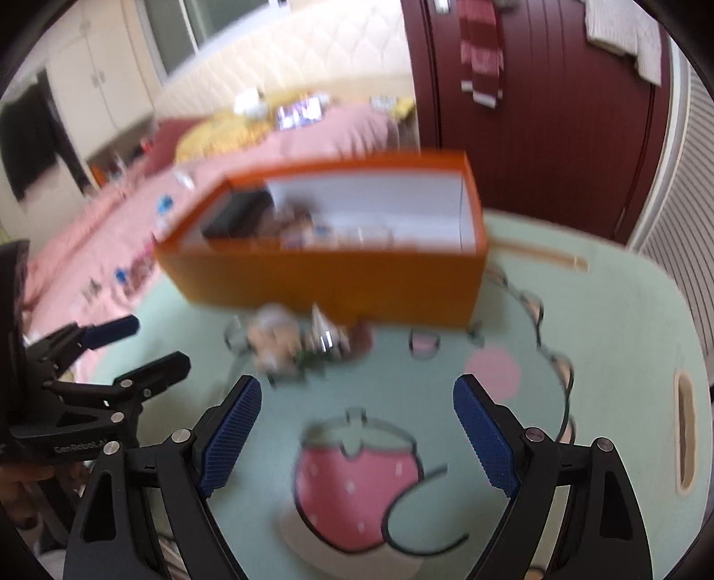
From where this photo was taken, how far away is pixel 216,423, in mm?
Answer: 74 millimeters.
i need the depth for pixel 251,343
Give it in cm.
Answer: 15.4 centimeters.
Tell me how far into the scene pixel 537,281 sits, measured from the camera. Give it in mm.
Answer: 182 millimeters.
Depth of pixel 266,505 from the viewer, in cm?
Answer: 11.2 centimeters.
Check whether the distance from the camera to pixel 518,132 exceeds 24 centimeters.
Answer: Yes.
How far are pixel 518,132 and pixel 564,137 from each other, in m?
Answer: 0.145 meters.
